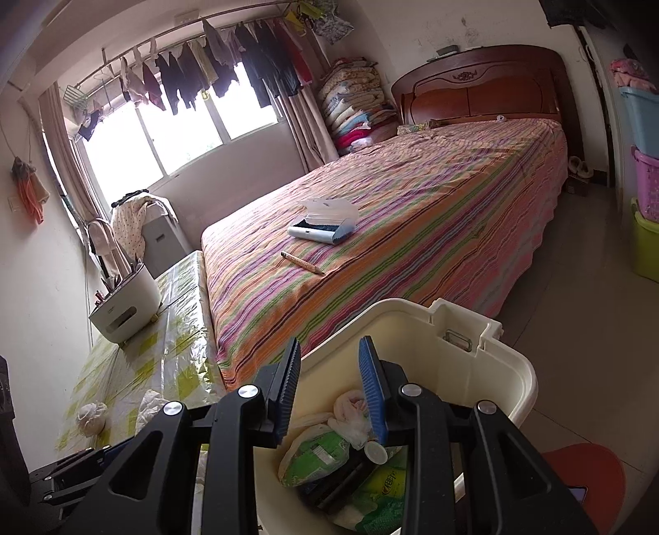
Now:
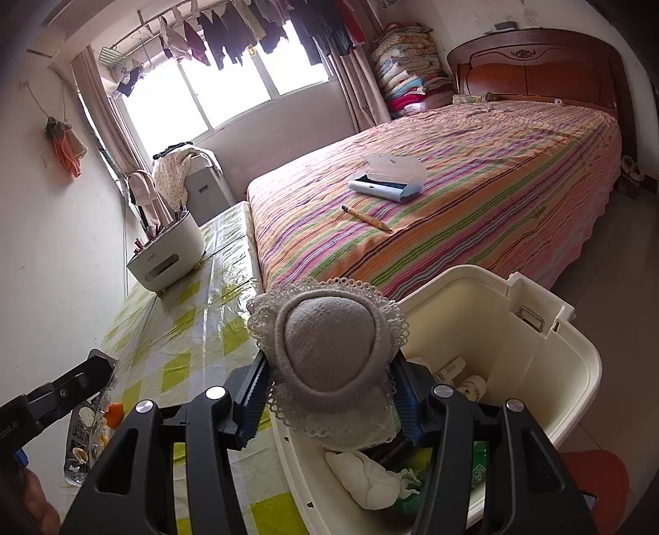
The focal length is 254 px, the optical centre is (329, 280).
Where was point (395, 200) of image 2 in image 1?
[329, 243]
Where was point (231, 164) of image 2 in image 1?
[186, 211]
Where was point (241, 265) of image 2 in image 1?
[193, 316]
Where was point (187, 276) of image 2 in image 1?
[146, 328]
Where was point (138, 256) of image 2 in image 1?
[99, 308]
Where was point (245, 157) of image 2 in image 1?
[199, 204]
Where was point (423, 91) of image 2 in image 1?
[369, 126]
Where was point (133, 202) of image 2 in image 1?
[93, 251]
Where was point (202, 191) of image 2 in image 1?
[159, 241]
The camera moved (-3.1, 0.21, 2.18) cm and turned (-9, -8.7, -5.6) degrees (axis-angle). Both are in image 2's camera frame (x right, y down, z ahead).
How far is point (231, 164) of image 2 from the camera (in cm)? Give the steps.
In image 1: (186, 211)
Lens distortion: too large to triangulate
Depth: about 231.8 cm
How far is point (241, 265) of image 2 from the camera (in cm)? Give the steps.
In image 1: (193, 316)
Lens distortion: too large to triangulate
Depth: about 43.8 cm
